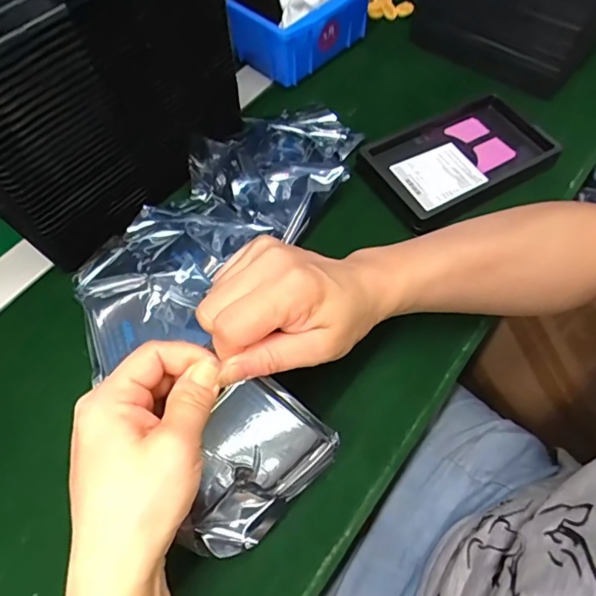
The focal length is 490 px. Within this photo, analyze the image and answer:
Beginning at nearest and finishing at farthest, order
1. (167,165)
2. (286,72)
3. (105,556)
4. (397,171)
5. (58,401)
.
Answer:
1. (105,556)
2. (58,401)
3. (167,165)
4. (397,171)
5. (286,72)

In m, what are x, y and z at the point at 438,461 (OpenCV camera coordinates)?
(0.159, 0.185, 0.551)

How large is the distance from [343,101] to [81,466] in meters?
0.493

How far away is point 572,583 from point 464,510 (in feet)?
0.791

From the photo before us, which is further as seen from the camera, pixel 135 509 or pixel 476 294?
pixel 476 294

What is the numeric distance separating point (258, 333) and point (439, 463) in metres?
0.398

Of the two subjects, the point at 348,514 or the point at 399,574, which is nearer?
the point at 348,514

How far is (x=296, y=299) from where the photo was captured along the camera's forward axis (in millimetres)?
239

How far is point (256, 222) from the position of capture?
39.0 cm

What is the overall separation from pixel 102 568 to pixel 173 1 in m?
0.344

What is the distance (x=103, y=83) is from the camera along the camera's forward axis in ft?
1.031

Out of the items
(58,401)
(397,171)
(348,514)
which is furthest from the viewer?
(397,171)

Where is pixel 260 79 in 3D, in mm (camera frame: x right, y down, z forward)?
(-39, -230, 515)

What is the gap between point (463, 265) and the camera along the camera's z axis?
1.006 ft

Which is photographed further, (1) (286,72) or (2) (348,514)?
(1) (286,72)

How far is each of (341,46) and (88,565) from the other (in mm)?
521

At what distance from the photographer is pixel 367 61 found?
565mm

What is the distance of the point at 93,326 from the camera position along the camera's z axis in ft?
1.160

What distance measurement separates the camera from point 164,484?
21.5 cm

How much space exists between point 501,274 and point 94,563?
27.4 cm

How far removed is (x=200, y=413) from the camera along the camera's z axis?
24.1 cm

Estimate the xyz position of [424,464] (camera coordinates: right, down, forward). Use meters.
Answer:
(0.145, 0.190, 0.556)

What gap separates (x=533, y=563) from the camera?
295 mm
